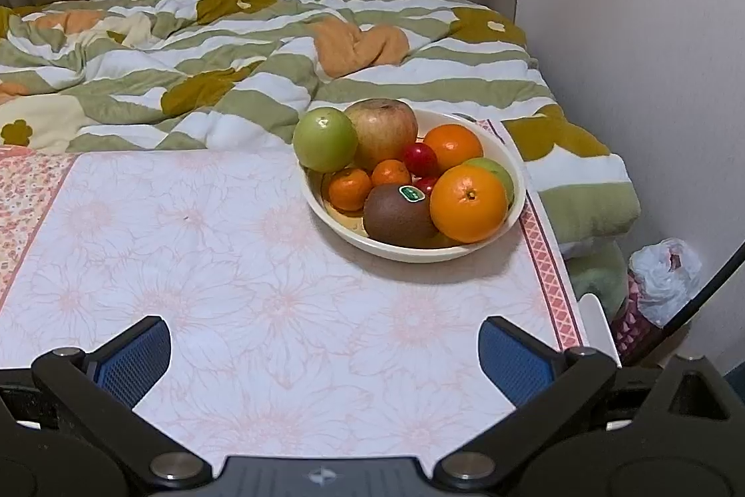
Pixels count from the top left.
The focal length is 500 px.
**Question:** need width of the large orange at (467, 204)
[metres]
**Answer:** About 0.058 m

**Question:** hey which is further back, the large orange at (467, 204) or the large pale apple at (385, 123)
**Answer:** The large pale apple

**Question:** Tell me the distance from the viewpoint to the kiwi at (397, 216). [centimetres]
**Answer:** About 37.7 cm

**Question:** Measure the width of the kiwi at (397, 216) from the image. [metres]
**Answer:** About 0.052 m

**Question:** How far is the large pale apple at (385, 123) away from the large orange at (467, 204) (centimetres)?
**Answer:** About 11.7 cm

